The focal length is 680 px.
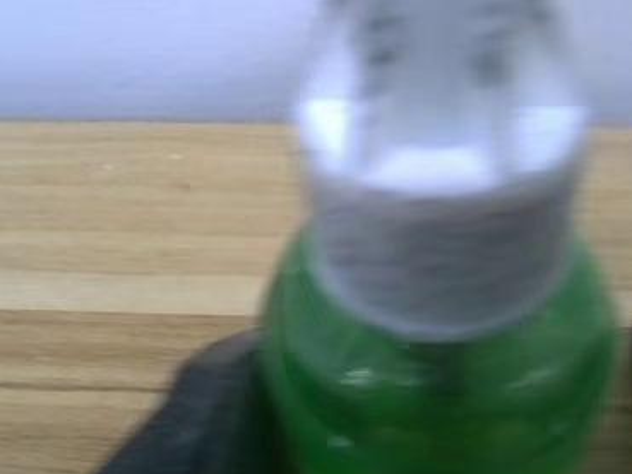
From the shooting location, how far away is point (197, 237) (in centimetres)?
13.3

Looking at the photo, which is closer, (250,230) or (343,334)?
(343,334)

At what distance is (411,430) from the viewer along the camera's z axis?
0.212 feet

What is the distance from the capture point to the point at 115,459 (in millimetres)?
66

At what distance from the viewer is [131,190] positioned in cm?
14.6

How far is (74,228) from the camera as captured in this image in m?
0.141

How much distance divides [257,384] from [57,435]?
0.149 feet

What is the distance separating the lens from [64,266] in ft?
0.436

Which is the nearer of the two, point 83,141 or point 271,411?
point 271,411

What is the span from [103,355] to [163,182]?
0.147 feet

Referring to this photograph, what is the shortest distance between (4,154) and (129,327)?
66 millimetres

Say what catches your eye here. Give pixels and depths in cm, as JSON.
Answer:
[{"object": "small green liquid bottle", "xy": [441, 399], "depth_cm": 6.2}]

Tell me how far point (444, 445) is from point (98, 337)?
0.073 meters

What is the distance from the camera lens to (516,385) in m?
0.062

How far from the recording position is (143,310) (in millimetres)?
121

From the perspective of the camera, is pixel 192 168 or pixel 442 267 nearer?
pixel 442 267

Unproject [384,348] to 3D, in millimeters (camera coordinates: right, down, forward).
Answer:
(6, 10, 62)

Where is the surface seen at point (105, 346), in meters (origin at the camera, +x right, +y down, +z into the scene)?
(-0.035, 0.018, 0.116)
